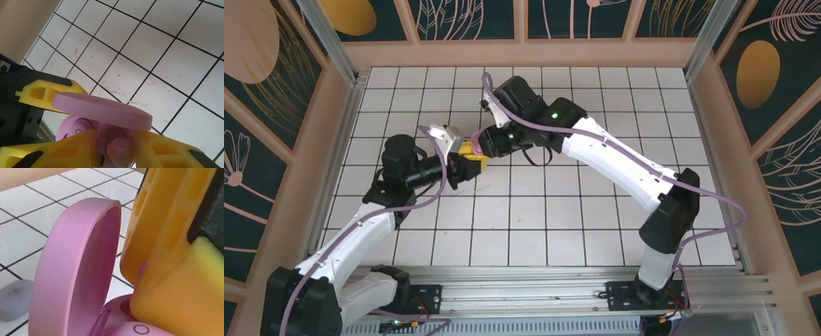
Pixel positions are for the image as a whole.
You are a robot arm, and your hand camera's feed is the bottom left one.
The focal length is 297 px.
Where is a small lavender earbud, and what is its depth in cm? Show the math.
Pixel: (13, 299)
Edges: (8, 285), (23, 315)
Apparent span = sqrt((23 - 8)^2 + (315 - 285)^2) = 34 px
Physical span: about 4.4 cm
Distance from the camera = focal length * physical span / apparent span = 297 * 4.4 / 34 = 38.4 cm
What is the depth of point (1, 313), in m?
0.355
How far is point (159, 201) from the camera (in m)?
0.102
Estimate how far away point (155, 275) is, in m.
0.072
